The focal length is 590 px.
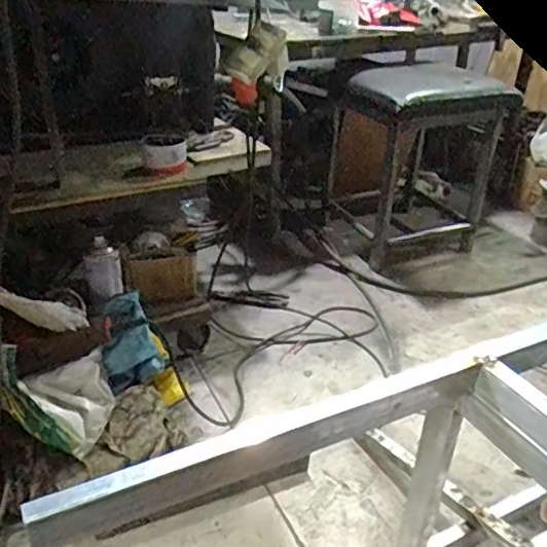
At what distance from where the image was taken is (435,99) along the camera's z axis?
4.571ft

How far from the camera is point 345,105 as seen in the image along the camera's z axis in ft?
5.204

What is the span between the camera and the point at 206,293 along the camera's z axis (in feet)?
4.200

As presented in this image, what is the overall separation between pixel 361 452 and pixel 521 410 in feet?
1.711

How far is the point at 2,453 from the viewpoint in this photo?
2.843 ft

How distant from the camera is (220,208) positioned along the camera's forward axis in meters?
1.633

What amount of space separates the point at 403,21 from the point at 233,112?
0.548 metres

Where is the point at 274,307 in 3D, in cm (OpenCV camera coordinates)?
(0.1, 8.3, 141.0)

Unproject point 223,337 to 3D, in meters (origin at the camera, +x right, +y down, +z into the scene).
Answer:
(-0.111, 0.144, 1.308)

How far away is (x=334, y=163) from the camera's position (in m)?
1.693

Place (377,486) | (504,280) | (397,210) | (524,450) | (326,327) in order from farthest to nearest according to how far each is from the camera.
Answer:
(397,210) > (504,280) > (326,327) > (377,486) > (524,450)

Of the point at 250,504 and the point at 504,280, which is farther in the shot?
the point at 504,280

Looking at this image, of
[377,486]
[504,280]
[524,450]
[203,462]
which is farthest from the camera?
[504,280]

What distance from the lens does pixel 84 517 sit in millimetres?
441

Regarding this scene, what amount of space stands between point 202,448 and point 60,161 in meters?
0.722

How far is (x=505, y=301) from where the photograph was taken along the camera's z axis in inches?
57.02

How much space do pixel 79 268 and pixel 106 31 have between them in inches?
15.94

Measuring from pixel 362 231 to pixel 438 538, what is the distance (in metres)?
0.953

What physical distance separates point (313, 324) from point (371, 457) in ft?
1.283

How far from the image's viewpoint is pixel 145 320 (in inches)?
39.45

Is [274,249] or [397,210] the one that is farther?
[397,210]

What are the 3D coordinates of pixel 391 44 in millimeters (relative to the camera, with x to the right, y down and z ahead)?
(305, -593, 1517)

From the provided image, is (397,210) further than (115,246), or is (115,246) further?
(397,210)
